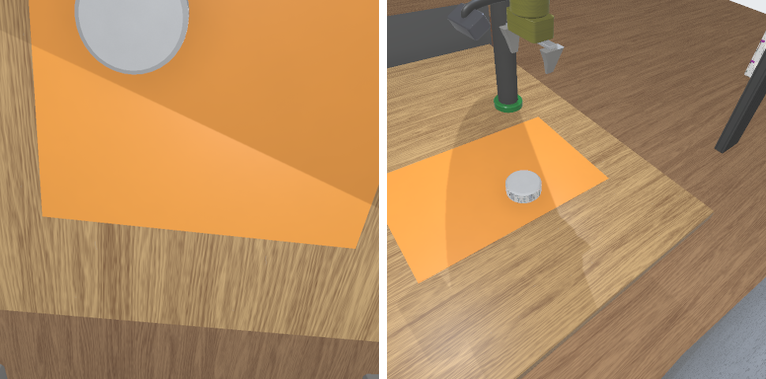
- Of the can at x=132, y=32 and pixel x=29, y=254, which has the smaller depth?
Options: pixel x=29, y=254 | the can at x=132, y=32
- the can at x=132, y=32
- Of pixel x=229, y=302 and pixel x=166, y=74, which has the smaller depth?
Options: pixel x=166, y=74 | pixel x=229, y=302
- pixel x=166, y=74
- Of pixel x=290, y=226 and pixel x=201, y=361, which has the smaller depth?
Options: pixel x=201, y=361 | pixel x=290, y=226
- pixel x=290, y=226
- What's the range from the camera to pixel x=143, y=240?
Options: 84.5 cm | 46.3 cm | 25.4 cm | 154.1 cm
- 46.3 cm
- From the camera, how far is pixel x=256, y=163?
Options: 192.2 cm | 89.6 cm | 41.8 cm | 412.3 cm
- 41.8 cm
